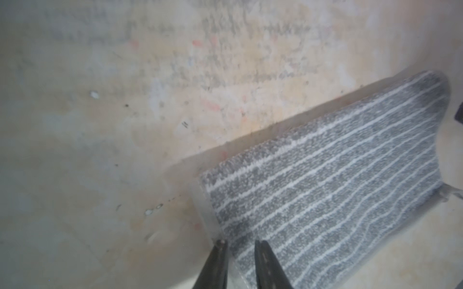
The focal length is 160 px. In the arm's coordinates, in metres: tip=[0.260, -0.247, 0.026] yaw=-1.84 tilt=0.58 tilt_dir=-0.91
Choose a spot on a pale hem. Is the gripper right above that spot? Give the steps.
Pale hem: at (207, 219)
Where the gripper would land: (230, 234)
Error right in the image ≈ -0.014 m
Error up in the image ≈ 0.010 m
Image right, in the arm's axes = (cos(yaw), sin(yaw)) = (cos(-1.84), sin(-1.84)) = (-0.266, -0.964)
Image up, in the arm's axes = (-sin(yaw), cos(yaw)) = (0.964, -0.266)
Move = error right · image right + error up · image up = -0.014 · (-0.266, -0.964) + 0.010 · (0.964, -0.266) = (0.013, 0.011) m
New position = tip + move = (0.260, -0.247) + (0.013, 0.011) = (0.273, -0.236) m
Distance to move = √(0.013² + 0.011²) = 0.017 m
Lined up (within 0.02 m)? 0.017 < 0.02, so yes
